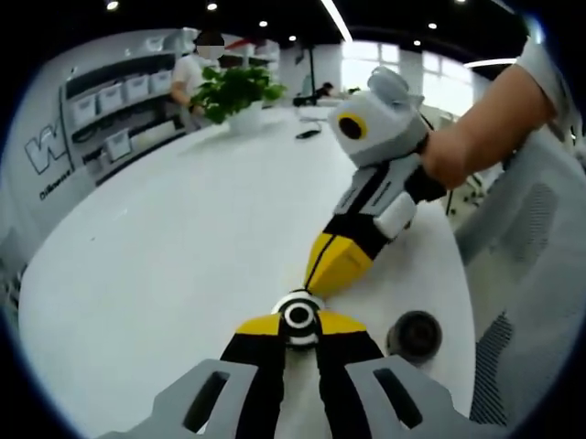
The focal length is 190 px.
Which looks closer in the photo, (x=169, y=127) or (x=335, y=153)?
(x=335, y=153)

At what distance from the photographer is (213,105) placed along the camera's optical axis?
0.564 meters

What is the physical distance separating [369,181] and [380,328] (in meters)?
0.129

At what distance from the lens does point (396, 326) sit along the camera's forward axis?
111 millimetres

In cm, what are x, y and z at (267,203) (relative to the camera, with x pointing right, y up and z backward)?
(-4.1, 3.0, -27.2)

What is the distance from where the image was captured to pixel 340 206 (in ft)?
0.596

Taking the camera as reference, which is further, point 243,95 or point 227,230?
point 243,95

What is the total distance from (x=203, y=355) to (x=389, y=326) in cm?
14.8

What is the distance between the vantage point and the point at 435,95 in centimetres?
276.7

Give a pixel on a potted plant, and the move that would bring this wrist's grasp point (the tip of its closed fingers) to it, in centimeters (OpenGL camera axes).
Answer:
[236,92], offset (-21.5, 52.2, -42.8)

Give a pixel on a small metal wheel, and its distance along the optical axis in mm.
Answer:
(300, 315), 126 mm

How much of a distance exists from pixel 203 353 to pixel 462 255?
0.308 metres

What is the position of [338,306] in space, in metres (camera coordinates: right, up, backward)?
(0.034, -0.067, -0.146)

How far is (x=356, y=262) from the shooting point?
0.131 meters

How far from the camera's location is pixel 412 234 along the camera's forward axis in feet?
0.670

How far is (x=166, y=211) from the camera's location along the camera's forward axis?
28.1cm

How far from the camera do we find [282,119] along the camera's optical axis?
937 mm

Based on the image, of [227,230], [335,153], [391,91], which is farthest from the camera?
[335,153]

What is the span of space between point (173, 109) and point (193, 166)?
2500 millimetres
